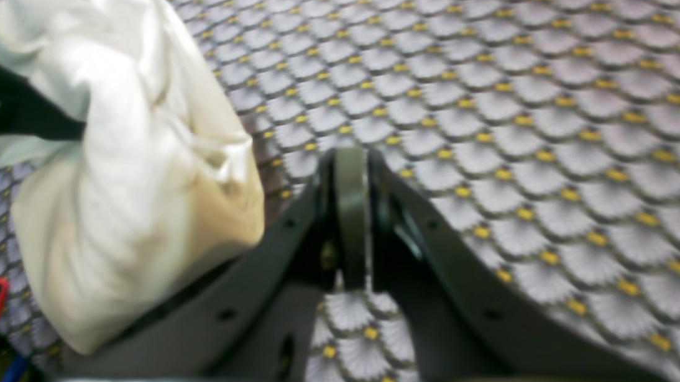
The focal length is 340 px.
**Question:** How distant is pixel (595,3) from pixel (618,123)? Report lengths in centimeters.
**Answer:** 9.5 centimeters

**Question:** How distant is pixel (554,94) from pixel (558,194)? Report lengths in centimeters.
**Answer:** 6.8 centimeters

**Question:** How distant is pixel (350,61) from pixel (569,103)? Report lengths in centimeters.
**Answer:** 15.5 centimeters

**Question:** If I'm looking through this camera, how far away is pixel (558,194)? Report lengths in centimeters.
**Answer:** 19.1 centimeters

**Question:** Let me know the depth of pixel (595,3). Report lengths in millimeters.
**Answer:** 225 millimeters

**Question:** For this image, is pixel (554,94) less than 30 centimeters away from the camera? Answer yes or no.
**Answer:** Yes

